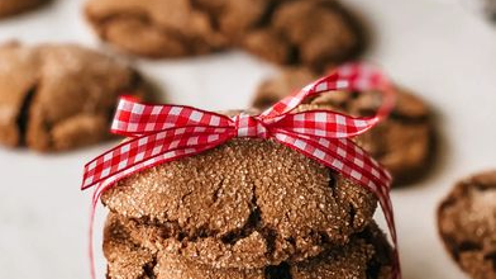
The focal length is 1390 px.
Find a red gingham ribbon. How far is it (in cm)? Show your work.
Position in the image: (270, 124)
Edge pixels: (85, 165), (389, 112)
Span in pixels = √((389 − 85)² + (165 − 112)²) = 309 px
Real span ≈ 8.3 cm
Distance = focal length × real span ÷ span in pixels = 1390 × 8.3 ÷ 309 = 37.3 cm
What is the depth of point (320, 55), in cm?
51.1
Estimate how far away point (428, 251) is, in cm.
43.5
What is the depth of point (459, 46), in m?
0.535
